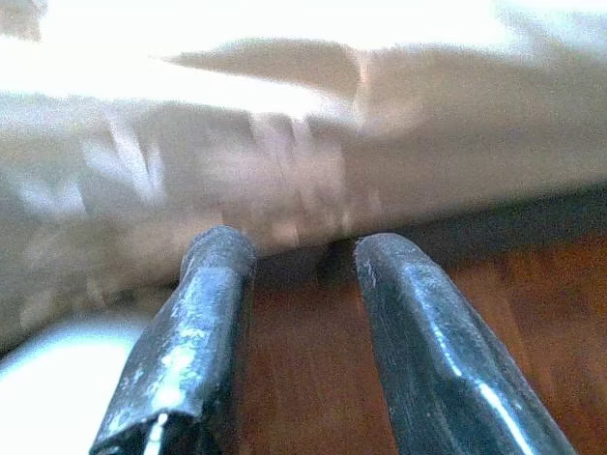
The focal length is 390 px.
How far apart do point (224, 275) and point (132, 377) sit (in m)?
0.022

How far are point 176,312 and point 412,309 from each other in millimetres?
39

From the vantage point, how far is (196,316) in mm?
60

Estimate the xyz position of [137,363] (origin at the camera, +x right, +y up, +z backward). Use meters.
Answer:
(-0.025, -0.020, -0.057)

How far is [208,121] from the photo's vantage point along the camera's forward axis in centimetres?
18.6

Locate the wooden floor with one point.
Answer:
(313, 383)

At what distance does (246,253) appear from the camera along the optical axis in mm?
85

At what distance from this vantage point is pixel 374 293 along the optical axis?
0.282ft

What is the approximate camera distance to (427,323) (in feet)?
0.204

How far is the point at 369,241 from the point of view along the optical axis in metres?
0.091

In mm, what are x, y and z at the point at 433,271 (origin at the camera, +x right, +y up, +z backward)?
(24, -8, -72)

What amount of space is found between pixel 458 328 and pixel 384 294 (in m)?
0.020

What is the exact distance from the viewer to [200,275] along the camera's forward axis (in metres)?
0.068

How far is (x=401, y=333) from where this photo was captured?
0.070 metres

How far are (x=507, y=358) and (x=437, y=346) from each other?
0.011 m
